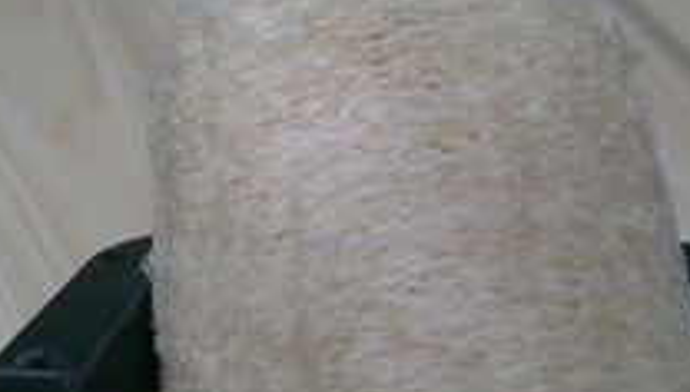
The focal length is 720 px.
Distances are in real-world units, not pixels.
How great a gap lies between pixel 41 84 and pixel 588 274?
0.681ft

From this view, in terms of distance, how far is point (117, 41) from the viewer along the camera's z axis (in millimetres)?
242

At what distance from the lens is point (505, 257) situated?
66 mm

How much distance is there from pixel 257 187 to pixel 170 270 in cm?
1.4

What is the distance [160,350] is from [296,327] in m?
0.02

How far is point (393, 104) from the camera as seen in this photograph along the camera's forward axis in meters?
0.07

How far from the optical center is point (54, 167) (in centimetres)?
21.5

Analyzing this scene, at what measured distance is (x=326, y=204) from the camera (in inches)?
2.70

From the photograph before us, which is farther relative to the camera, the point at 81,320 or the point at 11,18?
the point at 11,18

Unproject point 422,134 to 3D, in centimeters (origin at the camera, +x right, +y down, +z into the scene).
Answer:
(0.7, -0.6, 7.0)

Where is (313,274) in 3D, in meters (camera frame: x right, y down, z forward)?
(-0.003, 0.007, 0.067)

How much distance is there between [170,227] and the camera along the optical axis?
77 millimetres

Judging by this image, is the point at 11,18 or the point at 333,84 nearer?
the point at 333,84

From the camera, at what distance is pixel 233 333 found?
69 mm

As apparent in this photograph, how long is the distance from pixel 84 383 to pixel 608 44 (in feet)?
0.21

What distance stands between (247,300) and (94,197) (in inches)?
6.10

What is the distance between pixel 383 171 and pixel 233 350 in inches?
0.88

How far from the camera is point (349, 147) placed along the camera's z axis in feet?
0.23

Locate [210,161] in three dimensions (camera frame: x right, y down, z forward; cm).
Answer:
(-1.4, -0.4, 7.5)

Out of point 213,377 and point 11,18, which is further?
point 11,18

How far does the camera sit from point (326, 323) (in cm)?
6.5
